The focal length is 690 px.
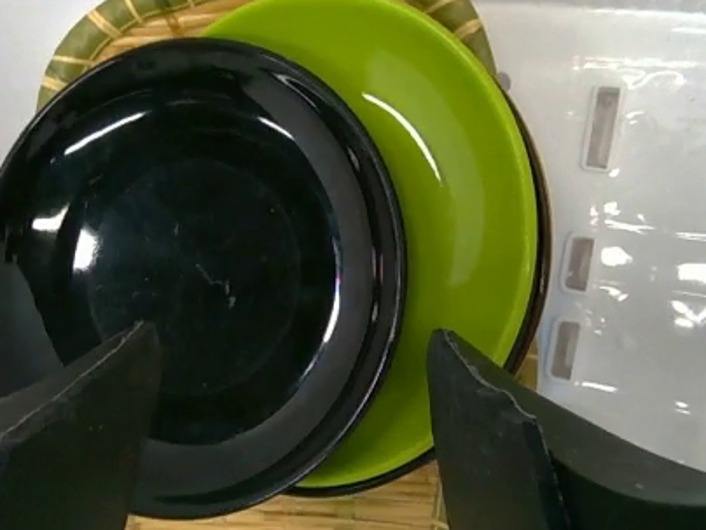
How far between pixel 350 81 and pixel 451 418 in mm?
112

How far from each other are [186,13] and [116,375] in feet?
0.489

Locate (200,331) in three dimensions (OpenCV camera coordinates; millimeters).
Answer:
(-46, 20, 204)

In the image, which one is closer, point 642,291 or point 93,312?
point 93,312

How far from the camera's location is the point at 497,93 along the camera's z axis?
185 millimetres

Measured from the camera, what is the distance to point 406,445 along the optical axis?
0.640ft

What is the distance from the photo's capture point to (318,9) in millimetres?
202

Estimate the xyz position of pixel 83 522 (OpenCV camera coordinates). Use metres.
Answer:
(-0.041, 0.039, 0.102)

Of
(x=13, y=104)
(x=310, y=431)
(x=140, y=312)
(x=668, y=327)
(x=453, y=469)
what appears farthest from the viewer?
(x=13, y=104)

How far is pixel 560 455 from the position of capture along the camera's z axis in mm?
83

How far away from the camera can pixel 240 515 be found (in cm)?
23.9

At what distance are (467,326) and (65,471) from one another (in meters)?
0.118

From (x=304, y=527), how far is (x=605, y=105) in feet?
0.595

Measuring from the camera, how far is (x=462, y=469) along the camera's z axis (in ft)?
0.389

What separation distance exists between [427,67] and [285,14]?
48 mm

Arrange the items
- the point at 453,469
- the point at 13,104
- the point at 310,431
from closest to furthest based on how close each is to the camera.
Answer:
the point at 453,469, the point at 310,431, the point at 13,104

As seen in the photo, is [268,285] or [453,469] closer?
[453,469]

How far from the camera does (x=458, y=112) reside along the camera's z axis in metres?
0.189

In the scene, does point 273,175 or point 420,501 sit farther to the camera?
point 420,501

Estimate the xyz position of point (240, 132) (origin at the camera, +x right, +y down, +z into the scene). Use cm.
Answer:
(-3.3, -3.9, 19.8)

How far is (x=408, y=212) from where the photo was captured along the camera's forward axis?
19.4cm

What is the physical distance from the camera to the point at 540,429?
0.302 feet

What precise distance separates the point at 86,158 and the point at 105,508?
129mm
